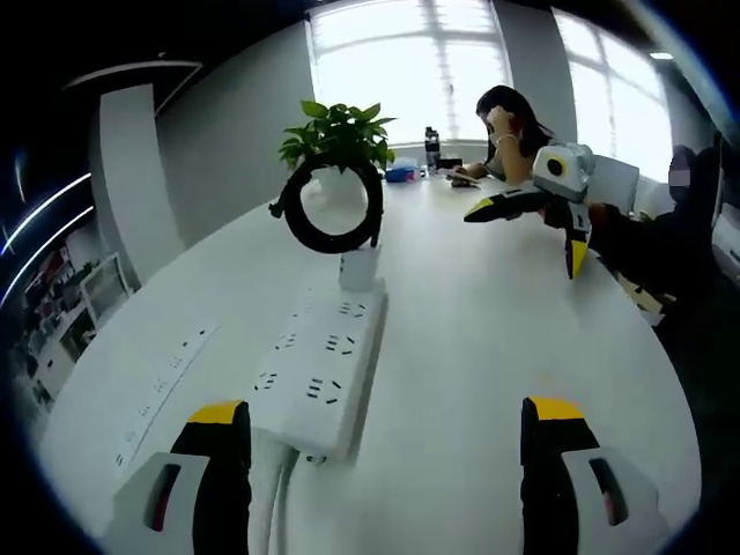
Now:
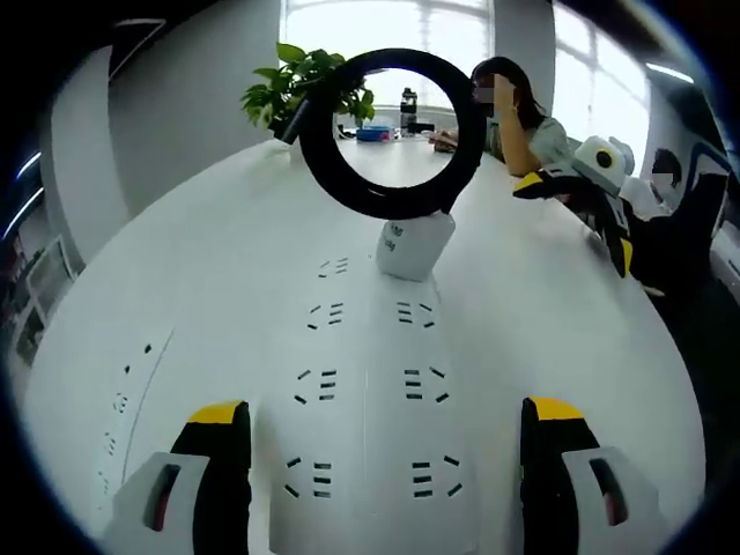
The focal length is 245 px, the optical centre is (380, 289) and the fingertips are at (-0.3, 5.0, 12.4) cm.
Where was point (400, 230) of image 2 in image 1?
[343, 260]
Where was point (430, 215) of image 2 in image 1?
[360, 249]
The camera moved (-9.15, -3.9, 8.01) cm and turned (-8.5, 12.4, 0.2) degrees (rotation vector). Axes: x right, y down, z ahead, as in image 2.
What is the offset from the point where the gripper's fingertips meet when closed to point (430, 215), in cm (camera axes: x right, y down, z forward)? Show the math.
Match in image 1: (360, 249)
Lens distortion: small
Corrected for the turn = (360, 249) rotated by (8.5, -12.4, -0.2) degrees = (303, 208)
Shift in x = 303 − 430 = -127 px
Pixels from centre = 303 − 380 = -77 px
Depth = (focal length × move right − pixels from centre × move ahead) / shift = (245 × (-9.15) − (-77) × 8.01) / (-127) = (-2241.75 − (-616.77)) / (-127) = -1624.98 / (-127) = 12.8 cm
Right of the camera ≈ 2.8 cm
Down from the camera ≈ -4.1 cm
Offset = (right, down, depth) − fingertips = (2.8, -4.1, 12.8) − (-0.3, 5.0, 12.4) = (3.1, -9.1, 0.4) cm
Between the fingers? no
